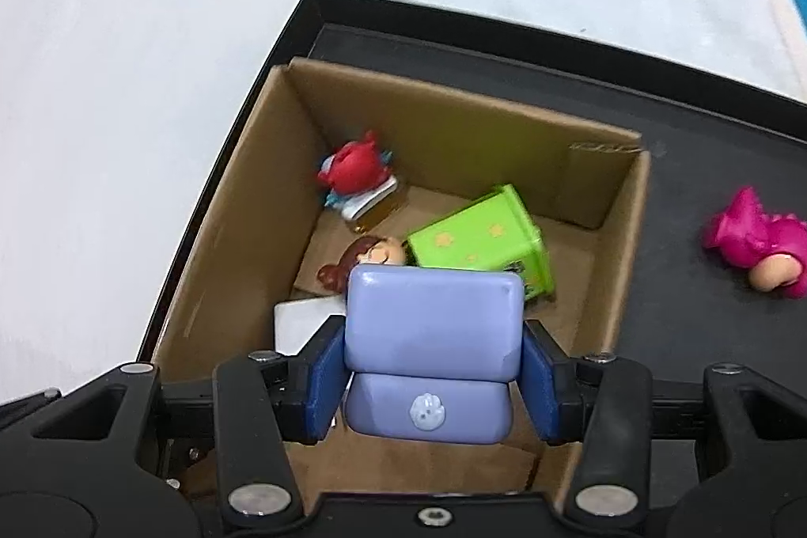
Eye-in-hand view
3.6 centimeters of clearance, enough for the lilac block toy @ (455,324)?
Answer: Yes
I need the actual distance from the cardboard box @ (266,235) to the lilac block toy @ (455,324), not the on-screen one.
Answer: 16.2 centimeters
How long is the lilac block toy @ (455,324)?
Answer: 3.7 centimeters
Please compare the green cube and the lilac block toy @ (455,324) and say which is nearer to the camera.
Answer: The lilac block toy
